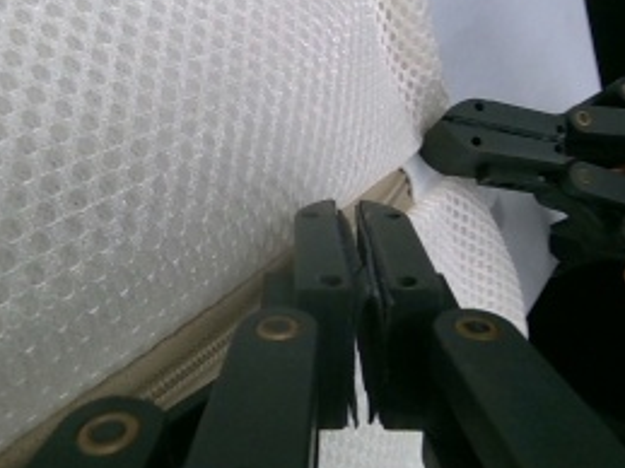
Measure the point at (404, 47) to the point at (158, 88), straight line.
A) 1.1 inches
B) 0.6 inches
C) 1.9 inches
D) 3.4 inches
D
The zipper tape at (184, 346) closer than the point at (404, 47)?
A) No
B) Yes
B
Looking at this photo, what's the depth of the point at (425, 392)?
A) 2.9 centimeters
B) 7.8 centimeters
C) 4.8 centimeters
B
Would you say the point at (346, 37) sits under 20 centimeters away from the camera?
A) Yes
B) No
A
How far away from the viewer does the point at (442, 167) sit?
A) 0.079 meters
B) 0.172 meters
B
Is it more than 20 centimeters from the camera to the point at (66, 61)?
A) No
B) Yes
A
